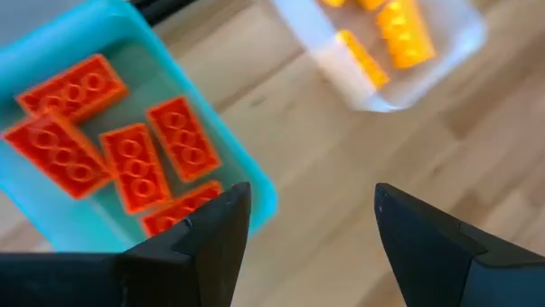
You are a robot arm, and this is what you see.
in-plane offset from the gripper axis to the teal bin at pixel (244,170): 5.2 centimeters left; 5.3 centimeters down.
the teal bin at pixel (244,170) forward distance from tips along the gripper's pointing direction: 14.1 centimeters.
